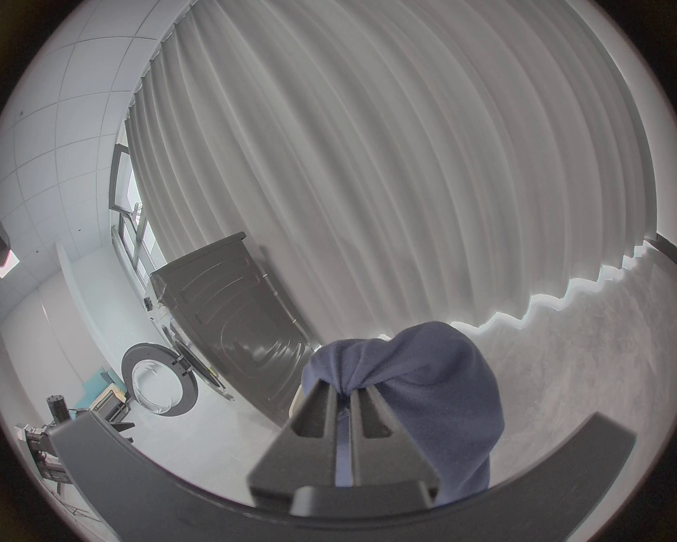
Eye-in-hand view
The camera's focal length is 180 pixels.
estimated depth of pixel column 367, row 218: 68 cm
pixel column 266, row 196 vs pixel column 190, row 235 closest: pixel column 266, row 196
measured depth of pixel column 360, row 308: 92 cm
